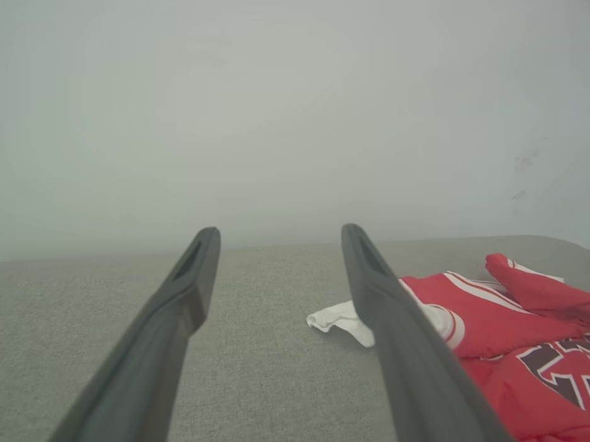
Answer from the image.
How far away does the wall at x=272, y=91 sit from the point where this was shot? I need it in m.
0.516 meters
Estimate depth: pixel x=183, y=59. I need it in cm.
46.5 centimeters
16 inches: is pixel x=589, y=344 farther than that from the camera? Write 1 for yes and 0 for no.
0
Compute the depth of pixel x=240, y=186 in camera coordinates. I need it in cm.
56.9 centimeters
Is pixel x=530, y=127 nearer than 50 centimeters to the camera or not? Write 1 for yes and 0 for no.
0
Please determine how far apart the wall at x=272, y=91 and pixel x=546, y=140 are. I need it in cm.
67.5 centimeters
